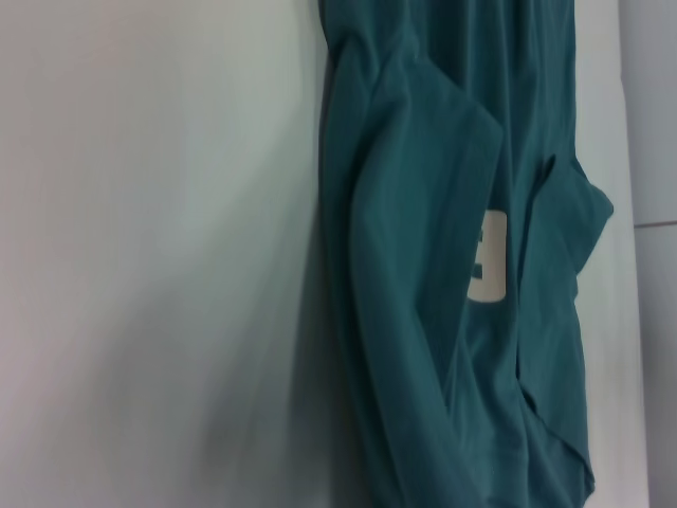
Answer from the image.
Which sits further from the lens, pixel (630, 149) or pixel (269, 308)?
pixel (630, 149)
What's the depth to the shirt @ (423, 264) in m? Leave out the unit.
0.282
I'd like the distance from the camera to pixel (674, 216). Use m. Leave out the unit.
0.877
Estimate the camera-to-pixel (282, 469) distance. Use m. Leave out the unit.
0.212
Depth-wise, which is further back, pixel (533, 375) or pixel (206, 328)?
pixel (533, 375)
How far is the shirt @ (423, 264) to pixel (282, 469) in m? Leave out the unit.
0.112
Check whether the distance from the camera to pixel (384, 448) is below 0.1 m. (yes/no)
No
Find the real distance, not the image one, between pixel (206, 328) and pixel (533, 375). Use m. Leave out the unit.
0.294
